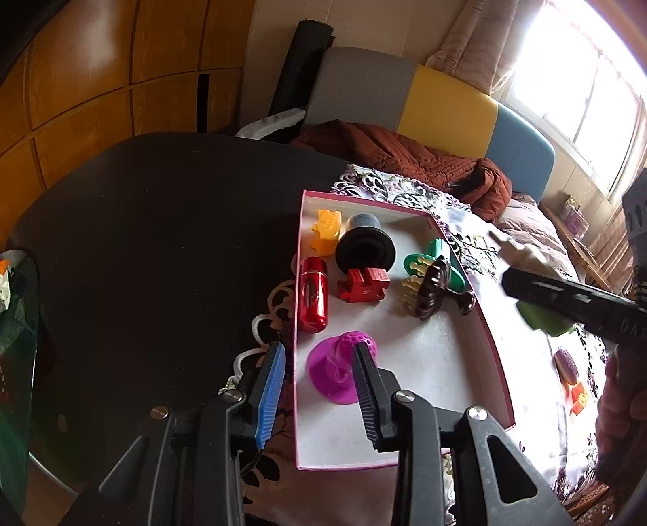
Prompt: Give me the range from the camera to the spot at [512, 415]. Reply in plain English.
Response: 14.1 cm, roughly.

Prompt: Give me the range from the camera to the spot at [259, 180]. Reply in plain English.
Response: 36.2 cm, roughly.

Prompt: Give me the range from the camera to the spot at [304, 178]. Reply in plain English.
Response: 38.8 cm, roughly.

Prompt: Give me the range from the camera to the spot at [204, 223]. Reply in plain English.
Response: 27.4 cm, roughly.

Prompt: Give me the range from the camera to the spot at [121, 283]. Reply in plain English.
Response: 19.8 cm, roughly.

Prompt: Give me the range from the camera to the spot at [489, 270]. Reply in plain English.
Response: 32.4 cm, roughly.

